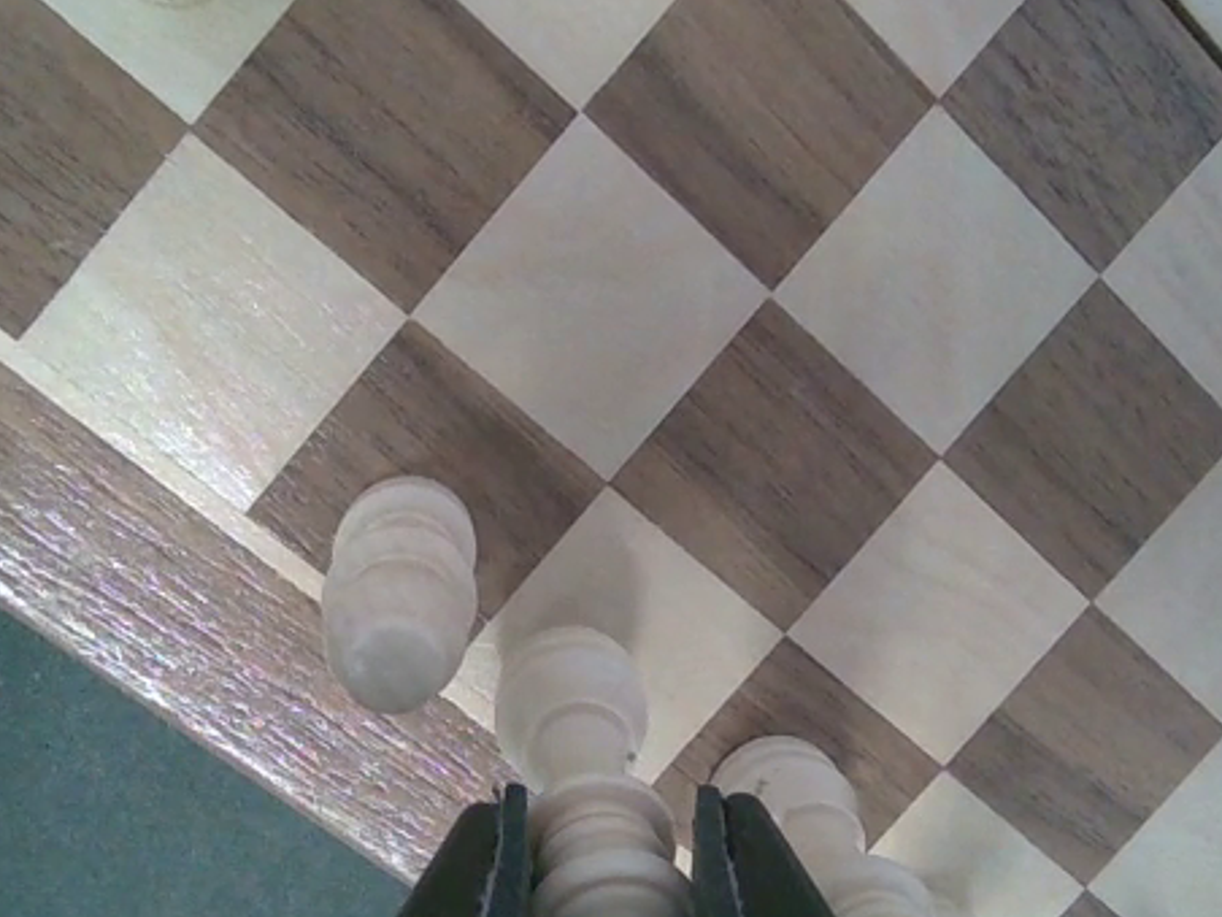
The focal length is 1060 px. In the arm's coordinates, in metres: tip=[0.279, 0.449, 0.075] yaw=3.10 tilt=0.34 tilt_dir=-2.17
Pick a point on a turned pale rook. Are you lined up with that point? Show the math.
Turned pale rook: pixel (398, 591)
Spot straight below the gripper: (606, 852)
Gap right in the picture ≈ -0.017 m
Gap up in the picture ≈ 0.025 m
Picture right, in the arm's axes = (cos(yaw), sin(yaw)) = (cos(3.10), sin(3.10)) = (-0.999, 0.042)
Picture up, in the arm's axes = (-sin(yaw), cos(yaw)) = (-0.042, -0.999)
Move = gap right * picture right + gap up * picture up = -0.017 * (-0.999, 0.042) + 0.025 * (-0.042, -0.999) = (0.016, -0.026) m
Goal = tip + move = (0.279, 0.449) + (0.016, -0.026) = (0.295, 0.423) m
Distance to move = sqrt(0.016^2 + (-0.026)^2) = 0.031 m
Lined up (within 0.02 m)? 0.031 >= 0.02, so no
